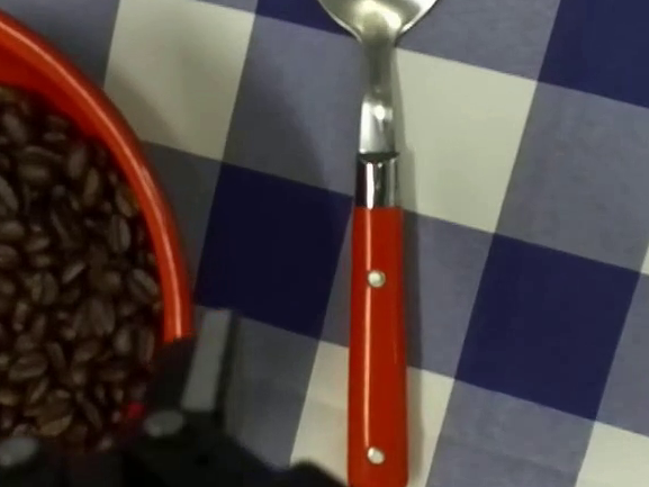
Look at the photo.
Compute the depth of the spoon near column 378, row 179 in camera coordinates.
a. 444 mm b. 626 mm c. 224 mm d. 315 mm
c. 224 mm
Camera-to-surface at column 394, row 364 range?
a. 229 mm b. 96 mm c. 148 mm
a. 229 mm
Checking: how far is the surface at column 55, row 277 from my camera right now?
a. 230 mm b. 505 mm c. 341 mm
a. 230 mm
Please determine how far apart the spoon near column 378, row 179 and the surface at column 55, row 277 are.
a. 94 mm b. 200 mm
a. 94 mm
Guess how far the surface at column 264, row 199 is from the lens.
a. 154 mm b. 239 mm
b. 239 mm
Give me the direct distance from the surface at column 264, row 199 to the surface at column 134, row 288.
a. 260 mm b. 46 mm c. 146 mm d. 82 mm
b. 46 mm
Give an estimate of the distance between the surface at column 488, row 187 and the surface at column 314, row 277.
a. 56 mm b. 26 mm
a. 56 mm
